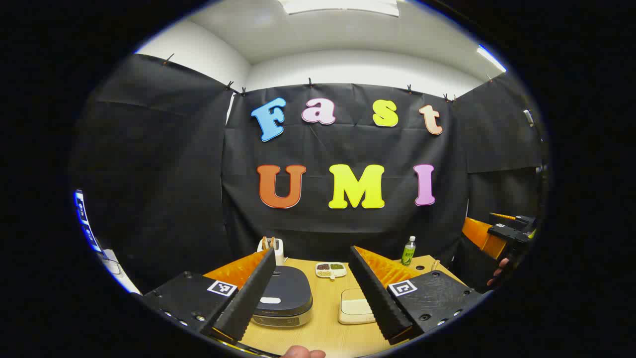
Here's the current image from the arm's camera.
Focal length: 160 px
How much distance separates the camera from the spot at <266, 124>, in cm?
95.3
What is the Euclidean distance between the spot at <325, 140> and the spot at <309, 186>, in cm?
32.9
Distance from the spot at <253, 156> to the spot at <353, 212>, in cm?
71.9
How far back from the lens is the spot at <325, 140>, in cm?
92.8
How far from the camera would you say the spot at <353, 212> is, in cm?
88.5
